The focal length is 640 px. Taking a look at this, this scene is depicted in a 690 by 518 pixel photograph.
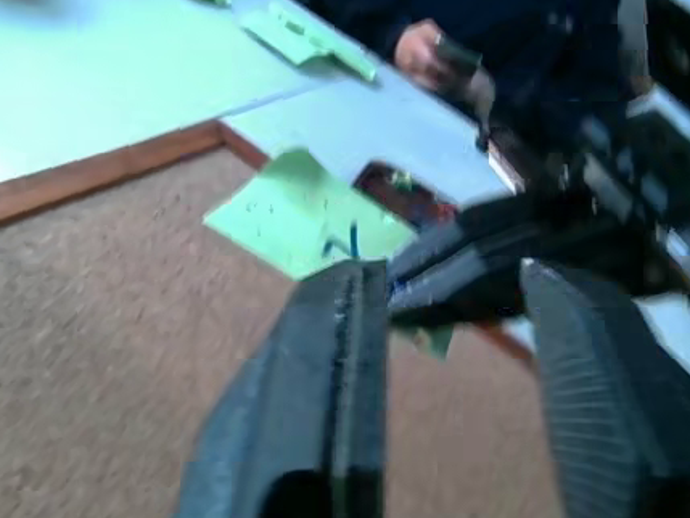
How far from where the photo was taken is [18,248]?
0.789ft

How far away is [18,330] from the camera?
0.215m

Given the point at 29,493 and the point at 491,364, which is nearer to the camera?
the point at 29,493

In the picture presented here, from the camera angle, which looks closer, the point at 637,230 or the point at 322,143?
the point at 637,230

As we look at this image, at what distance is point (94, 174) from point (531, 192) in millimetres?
202

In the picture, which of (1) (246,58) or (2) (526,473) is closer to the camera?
(2) (526,473)

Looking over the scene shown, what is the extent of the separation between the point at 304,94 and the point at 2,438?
381 mm

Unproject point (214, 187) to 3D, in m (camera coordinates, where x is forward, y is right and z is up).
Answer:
(0.336, -0.068, 0.038)

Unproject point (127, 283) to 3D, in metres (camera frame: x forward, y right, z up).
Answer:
(0.253, -0.084, -0.010)

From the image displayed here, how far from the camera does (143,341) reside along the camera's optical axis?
0.773 ft

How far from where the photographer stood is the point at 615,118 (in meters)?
0.178

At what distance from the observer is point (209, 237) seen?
30.1 centimetres

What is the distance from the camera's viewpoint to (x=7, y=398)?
196 millimetres

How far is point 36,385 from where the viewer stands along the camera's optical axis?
0.203 m

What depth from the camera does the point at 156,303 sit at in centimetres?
25.2

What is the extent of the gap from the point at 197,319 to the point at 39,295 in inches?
2.24

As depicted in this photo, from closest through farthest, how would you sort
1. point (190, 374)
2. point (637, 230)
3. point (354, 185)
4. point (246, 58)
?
1. point (637, 230)
2. point (190, 374)
3. point (354, 185)
4. point (246, 58)

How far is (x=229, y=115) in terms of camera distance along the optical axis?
0.402 meters

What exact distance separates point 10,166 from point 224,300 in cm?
10.5

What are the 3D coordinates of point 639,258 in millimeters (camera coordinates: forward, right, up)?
(169, 81, 0)

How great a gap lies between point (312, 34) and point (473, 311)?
507 mm

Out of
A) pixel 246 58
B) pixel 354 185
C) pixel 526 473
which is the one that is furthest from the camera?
pixel 246 58

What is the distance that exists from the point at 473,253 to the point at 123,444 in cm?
12.3
